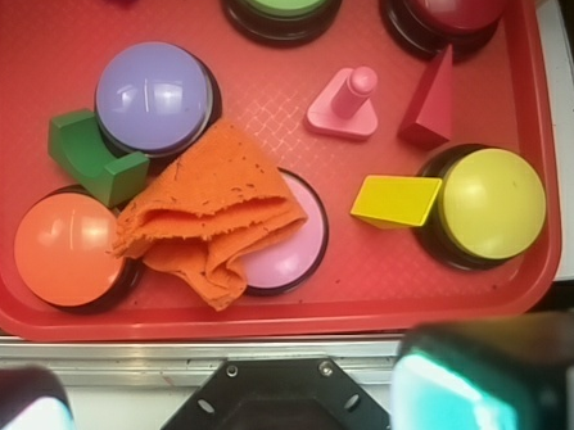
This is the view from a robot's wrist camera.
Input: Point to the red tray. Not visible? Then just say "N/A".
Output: [1, 94]
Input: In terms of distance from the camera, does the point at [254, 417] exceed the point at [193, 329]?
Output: no
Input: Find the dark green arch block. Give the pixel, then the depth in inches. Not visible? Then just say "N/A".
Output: [91, 157], 10.5 inches
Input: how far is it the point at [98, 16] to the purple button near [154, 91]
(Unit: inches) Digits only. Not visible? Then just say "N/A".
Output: 4.0
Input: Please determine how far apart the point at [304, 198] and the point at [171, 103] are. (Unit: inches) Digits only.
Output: 4.0
